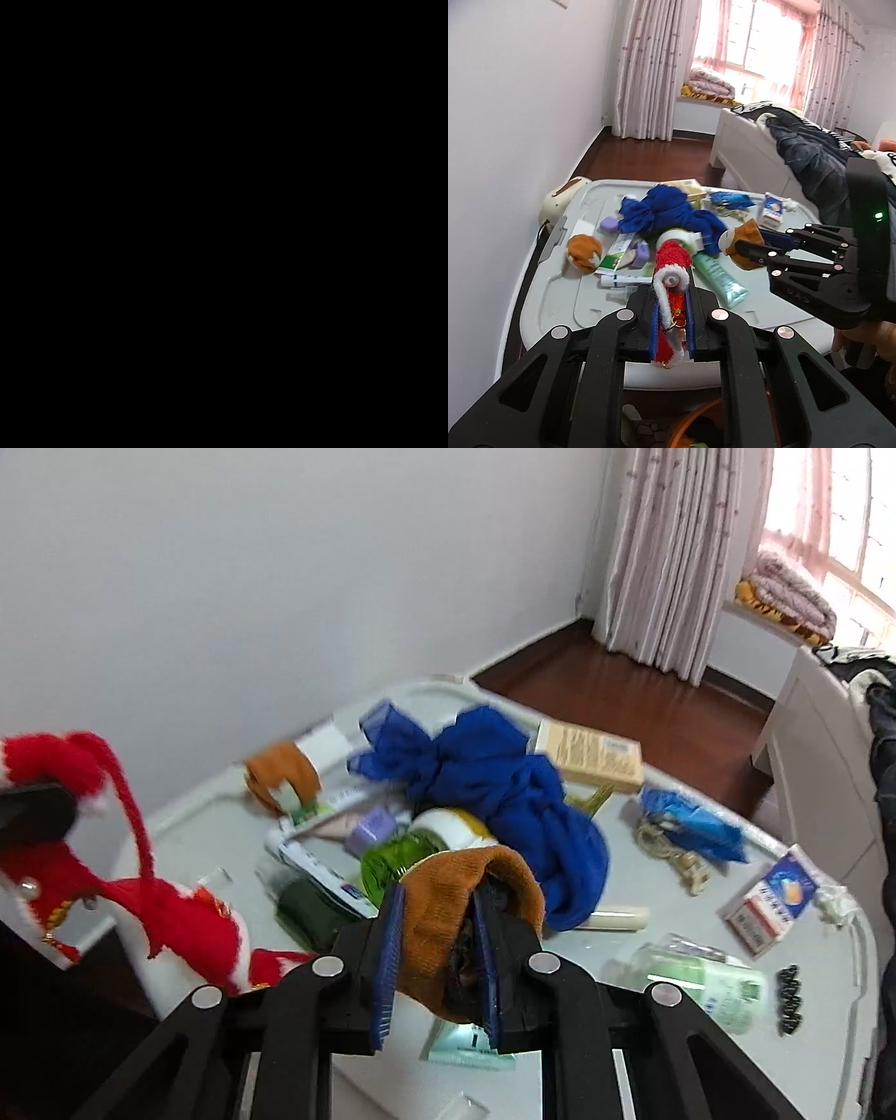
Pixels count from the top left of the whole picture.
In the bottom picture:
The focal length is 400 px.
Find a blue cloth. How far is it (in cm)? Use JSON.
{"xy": [487, 765], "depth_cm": 23.9}
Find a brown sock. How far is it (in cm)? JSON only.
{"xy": [454, 908], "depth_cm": 10.4}
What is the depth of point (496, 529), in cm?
86.3
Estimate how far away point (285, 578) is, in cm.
49.9
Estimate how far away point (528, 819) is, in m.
0.236
